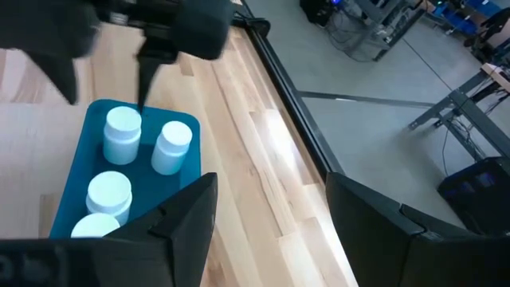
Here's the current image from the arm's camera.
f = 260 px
Input: Taking x to grow rightward, would the offset dx = x_centre - x_object for the pill bottle near [108, 199] be positive or negative?
Output: positive
Input: A puck slides from the pill bottle near [108, 199] horizontally toward the right border of the image. Will it go over the image's central vertical line?
Output: yes
Input: If the camera panned left, would the round white cap near [96, 224]'s distance from the centre of the view grow?
Output: no
